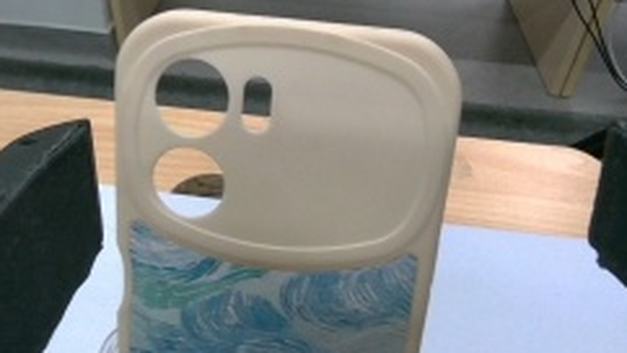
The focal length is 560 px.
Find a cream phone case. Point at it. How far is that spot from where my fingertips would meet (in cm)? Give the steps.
Where the fingertips would meet: pixel (338, 140), depth ≈ 11.2 cm
Cream phone case: pixel (278, 284), depth ≈ 14.2 cm
Forward = object depth − fingertip depth = 14.2 − 11.2 = 3.0 cm
Right of the fingertips ≈ -1.3 cm
Down from the fingertips ≈ 3.8 cm
Straight-line distance = √(forward² + right² + down²) = √(3.0² + (-1.3)² + 3.8²) = 5.0 cm
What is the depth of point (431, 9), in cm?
183.5
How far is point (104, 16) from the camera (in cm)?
144.8
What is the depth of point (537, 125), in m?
1.387
